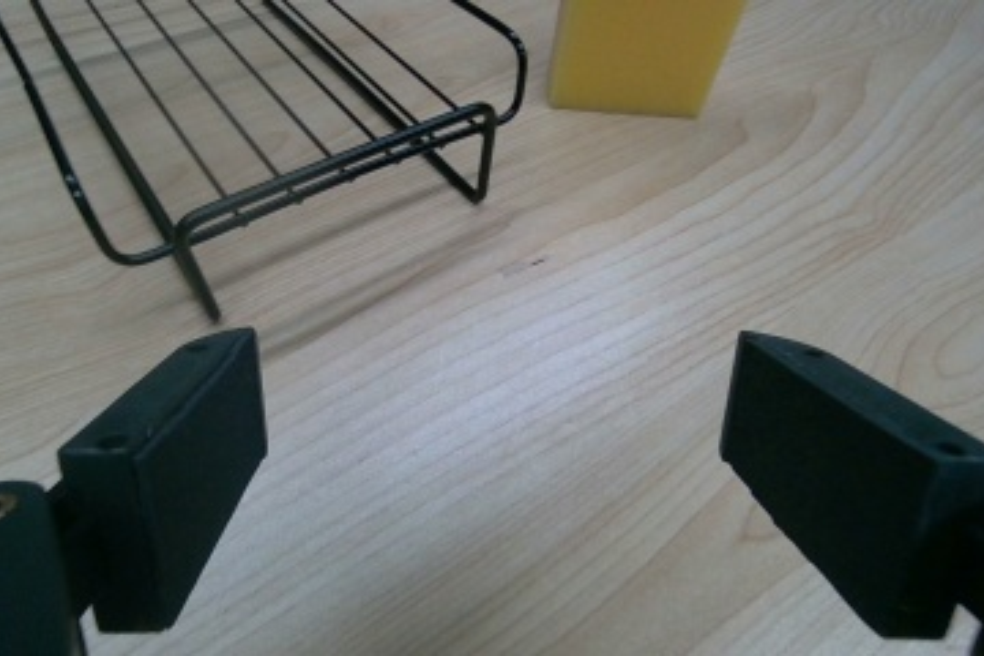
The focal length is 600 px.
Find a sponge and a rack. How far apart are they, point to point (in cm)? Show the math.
Sponge: pixel (643, 53), depth ≈ 24.9 cm
Rack: pixel (269, 124), depth ≈ 25.5 cm
Difference in the image plane ≈ 16.2 cm
Depth difference = 25.5 - 24.9 = 0.6 cm
Distance = sqrt(difference in the image plane^2 + depth difference^2) = sqrt(16.2^2 + 0.6^2) = 16.2 cm
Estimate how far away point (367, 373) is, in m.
0.186
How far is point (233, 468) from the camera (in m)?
0.082
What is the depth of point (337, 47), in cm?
28.9
